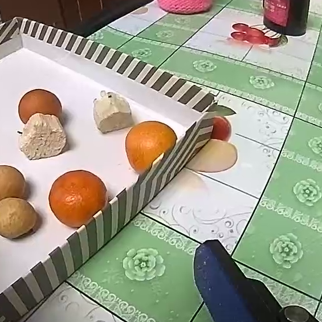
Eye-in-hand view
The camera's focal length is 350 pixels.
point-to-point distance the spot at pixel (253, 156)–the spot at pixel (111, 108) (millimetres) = 102
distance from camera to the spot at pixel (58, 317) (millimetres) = 156
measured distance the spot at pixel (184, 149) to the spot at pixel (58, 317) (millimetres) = 118
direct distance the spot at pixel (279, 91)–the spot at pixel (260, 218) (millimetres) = 139
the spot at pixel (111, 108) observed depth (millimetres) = 230
